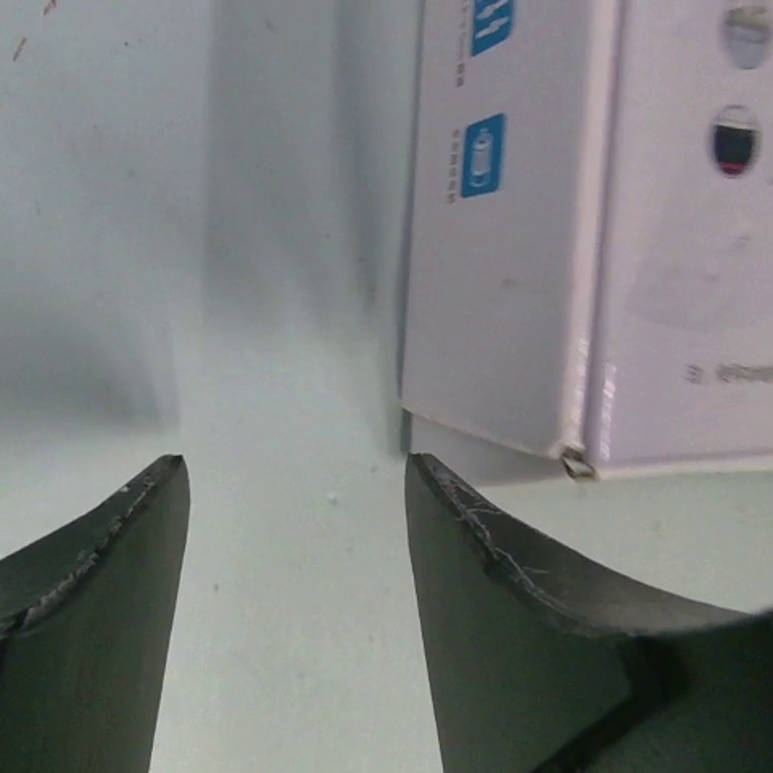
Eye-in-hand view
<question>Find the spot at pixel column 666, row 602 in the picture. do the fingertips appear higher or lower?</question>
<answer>Higher</answer>
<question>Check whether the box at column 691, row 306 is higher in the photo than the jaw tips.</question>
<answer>Yes</answer>
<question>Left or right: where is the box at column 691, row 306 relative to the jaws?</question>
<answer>Right</answer>
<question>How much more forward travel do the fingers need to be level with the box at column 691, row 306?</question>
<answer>0.6 inches</answer>
